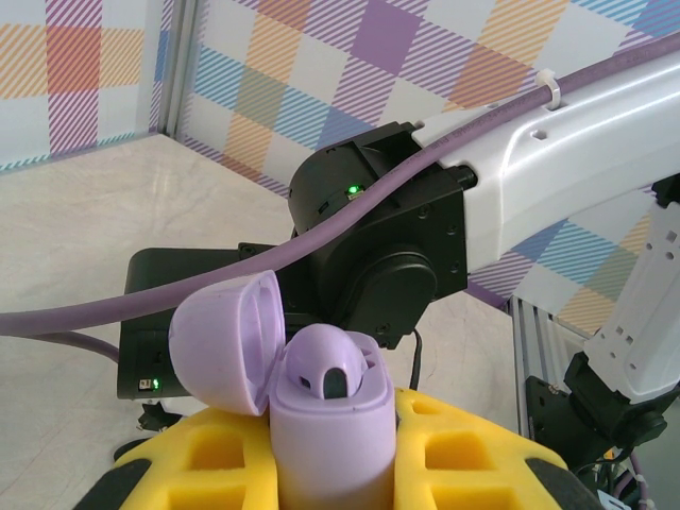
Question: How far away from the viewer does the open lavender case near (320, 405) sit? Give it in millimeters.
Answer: 64 millimetres

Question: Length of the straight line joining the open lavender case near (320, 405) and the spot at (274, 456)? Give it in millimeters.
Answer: 12 millimetres

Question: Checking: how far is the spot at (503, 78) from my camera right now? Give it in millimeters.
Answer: 625 millimetres

